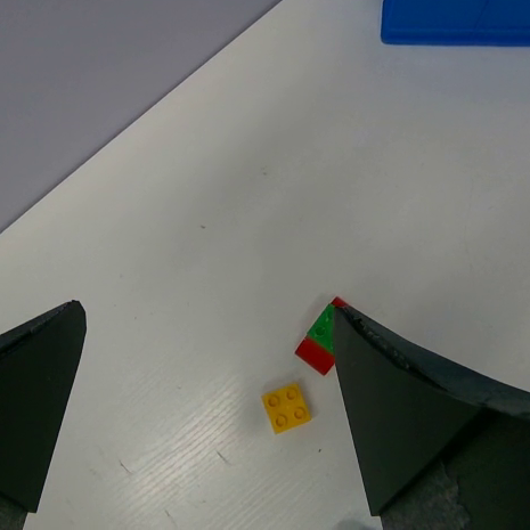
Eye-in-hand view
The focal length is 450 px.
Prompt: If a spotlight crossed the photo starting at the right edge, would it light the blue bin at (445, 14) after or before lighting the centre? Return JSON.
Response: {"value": "before"}

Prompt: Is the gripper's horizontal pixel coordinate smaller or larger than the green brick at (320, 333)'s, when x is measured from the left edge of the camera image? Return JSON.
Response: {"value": "smaller"}

